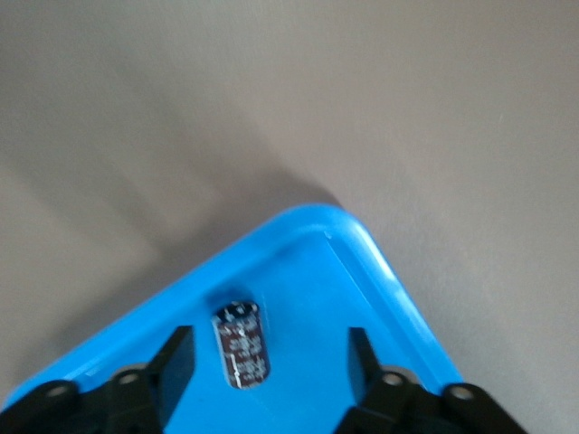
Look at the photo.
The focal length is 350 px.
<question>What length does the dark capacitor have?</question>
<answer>54 mm</answer>
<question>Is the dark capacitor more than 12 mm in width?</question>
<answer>yes</answer>
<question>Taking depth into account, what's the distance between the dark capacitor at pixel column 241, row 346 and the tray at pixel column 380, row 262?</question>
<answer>95 mm</answer>
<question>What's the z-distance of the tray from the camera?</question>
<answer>195 mm</answer>
